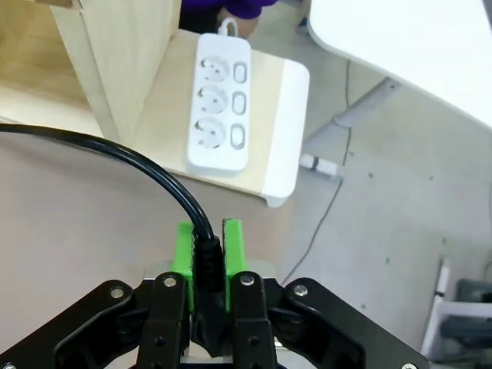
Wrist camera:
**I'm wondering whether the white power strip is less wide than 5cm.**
No.

